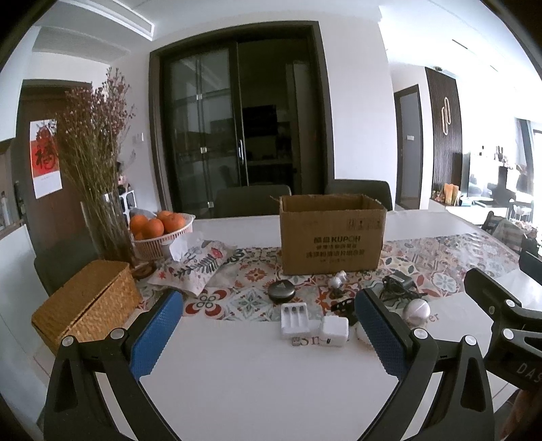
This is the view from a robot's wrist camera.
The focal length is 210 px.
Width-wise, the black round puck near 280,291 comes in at 5.3 cm.
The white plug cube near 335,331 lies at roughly 27.6 cm from the camera.
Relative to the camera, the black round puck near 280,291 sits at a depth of 38.6 cm.
